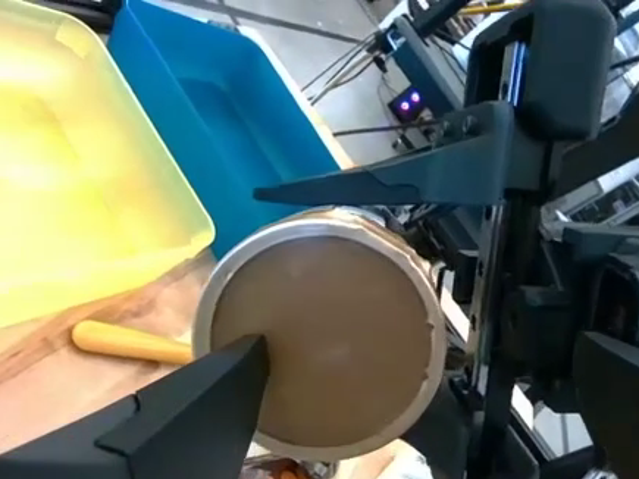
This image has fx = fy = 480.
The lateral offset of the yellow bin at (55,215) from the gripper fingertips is 0.222 meters to the left.
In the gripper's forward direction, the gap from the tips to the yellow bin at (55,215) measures 0.206 meters.
